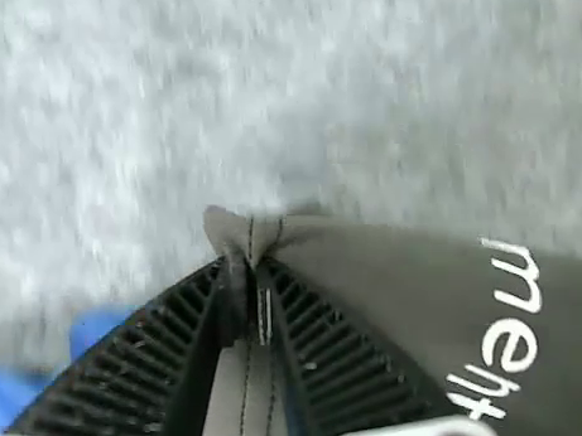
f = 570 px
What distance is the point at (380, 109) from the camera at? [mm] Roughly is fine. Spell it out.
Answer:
One hundred sixty-three millimetres.
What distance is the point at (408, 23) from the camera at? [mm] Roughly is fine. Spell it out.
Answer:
One hundred sixty millimetres.
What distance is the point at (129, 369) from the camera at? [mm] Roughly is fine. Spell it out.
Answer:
Ninety-two millimetres.
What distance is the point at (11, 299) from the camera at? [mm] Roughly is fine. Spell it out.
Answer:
One hundred seventy-six millimetres.
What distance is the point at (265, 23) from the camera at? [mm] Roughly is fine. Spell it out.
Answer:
One hundred sixty-two millimetres.
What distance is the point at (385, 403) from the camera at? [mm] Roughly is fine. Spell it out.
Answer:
Eighty-nine millimetres.
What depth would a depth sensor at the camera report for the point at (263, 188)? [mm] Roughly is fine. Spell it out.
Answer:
One hundred sixty-seven millimetres.
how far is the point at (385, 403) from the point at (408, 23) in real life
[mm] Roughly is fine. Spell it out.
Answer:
One hundred ten millimetres.
